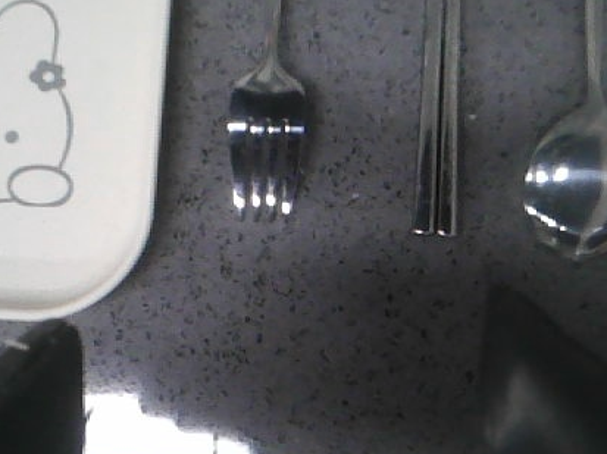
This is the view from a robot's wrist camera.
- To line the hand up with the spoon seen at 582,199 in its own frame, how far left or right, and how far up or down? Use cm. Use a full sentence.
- It's 9.6cm to the right and 2.1cm down in the gripper's frame.
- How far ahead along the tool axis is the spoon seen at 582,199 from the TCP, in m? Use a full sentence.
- Measured along the approach axis, the fingertips are short of the spoon seen at 582,199 by 0.118m.
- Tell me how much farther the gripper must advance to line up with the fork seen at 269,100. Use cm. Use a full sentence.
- The fingertips would come level with the fork seen at 269,100 after a forward move of 13.4cm.
